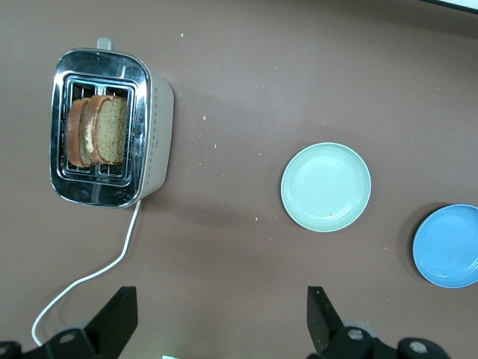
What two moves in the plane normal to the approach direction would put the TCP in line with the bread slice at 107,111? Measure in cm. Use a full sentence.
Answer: Lining the jaws up with the bread slice at 107,111 requires a translation of 19.1 cm to the left and 14.4 cm up.
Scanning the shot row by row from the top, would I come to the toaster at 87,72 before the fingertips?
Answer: Yes.
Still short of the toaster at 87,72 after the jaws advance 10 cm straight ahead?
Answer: Yes
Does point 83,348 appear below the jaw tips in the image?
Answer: Yes.
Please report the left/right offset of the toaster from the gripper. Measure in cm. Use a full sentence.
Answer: For the fingers to line up with the toaster, the hand should shift 22.7 cm to the left.
